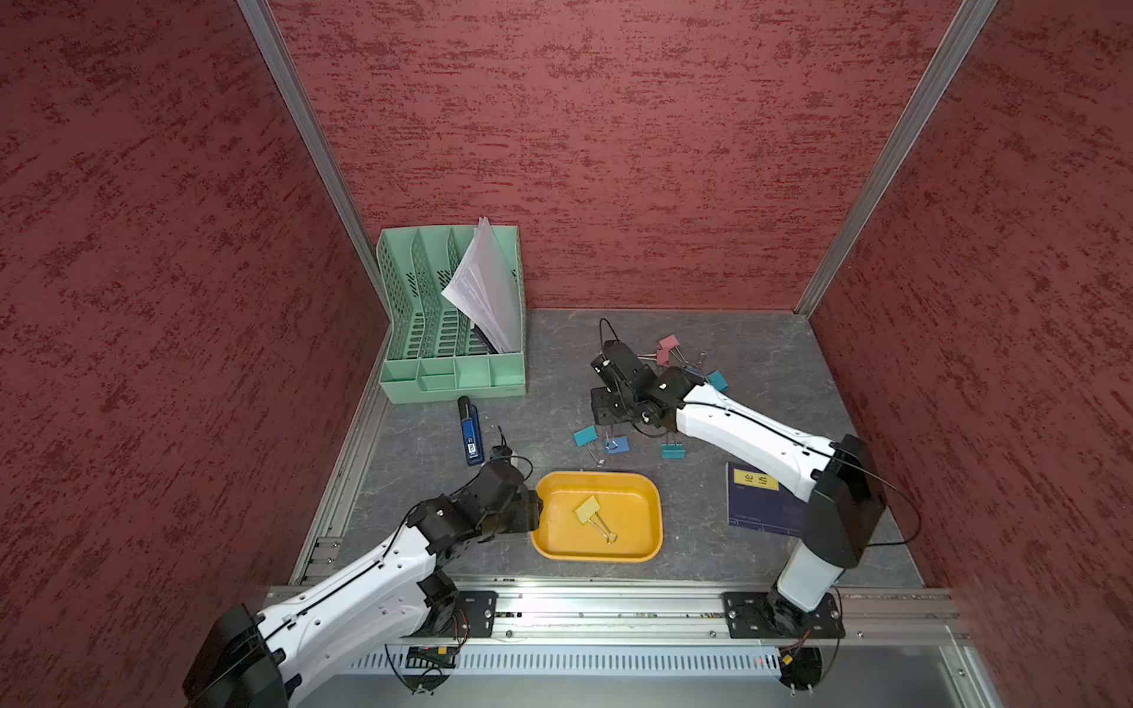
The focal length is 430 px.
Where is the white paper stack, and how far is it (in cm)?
(483, 290), 95.1 cm
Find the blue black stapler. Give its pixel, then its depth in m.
(471, 422), 0.950 m
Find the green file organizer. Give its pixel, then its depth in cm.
(433, 352), 112.0 cm
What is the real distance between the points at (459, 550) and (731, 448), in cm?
38.6
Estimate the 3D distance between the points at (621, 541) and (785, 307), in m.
0.85
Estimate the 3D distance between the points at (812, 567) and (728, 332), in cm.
72.3
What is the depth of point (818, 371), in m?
1.11
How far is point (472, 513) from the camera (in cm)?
62.1
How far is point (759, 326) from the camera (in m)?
1.21
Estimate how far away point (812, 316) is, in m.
1.24
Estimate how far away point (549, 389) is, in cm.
108.2
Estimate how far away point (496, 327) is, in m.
1.01
